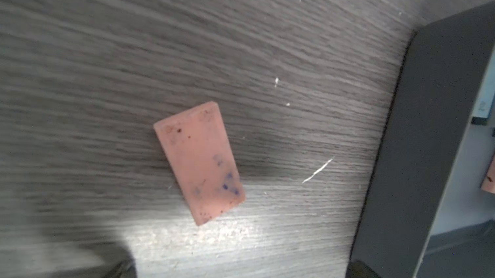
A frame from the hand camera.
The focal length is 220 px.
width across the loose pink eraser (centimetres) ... 2.5
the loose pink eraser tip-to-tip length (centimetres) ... 4.5
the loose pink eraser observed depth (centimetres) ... 8.8
